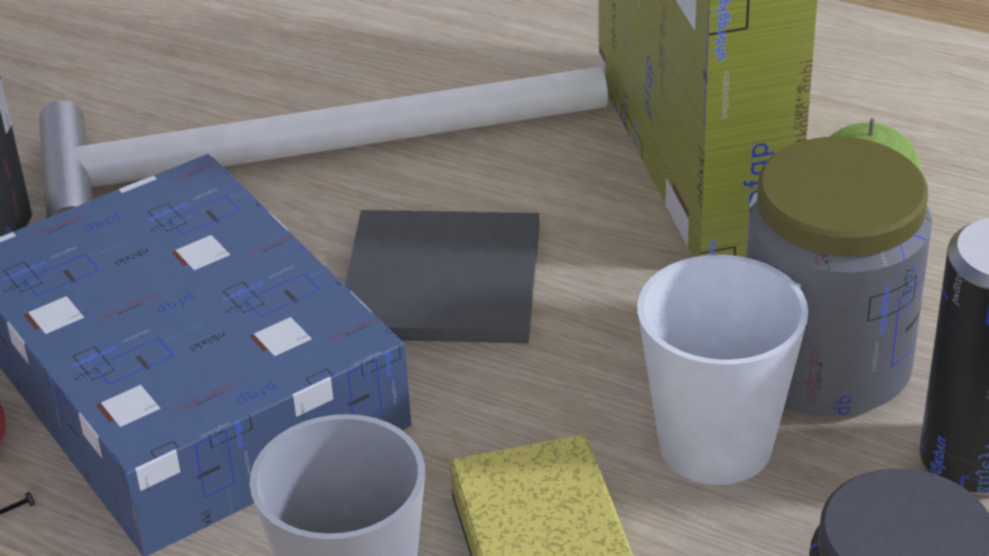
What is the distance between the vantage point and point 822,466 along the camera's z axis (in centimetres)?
97.1

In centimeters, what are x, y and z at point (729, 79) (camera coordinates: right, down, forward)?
(12.1, -10.2, 101.4)

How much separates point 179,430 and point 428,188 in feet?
0.941

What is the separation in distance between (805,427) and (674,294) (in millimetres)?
101

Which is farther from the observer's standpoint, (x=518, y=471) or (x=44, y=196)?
(x=44, y=196)

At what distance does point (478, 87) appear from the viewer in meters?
1.194

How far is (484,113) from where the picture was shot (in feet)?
3.903

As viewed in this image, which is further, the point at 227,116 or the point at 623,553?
the point at 227,116

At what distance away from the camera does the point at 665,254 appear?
1.104m

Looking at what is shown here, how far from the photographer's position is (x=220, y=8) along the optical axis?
1324 mm

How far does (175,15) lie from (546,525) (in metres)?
0.552

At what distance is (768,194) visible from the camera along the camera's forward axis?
3.108 ft

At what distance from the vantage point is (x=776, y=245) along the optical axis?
946 mm

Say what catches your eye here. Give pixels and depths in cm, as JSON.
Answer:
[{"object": "tile", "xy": [447, 273], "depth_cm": 108.3}, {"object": "hammer", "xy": [297, 131], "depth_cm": 117.2}]

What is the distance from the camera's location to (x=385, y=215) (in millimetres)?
1125

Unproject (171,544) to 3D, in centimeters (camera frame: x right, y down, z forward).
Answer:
(-15.4, 12.7, 94.5)

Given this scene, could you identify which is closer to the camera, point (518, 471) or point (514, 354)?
point (518, 471)

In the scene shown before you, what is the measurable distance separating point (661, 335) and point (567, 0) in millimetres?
414
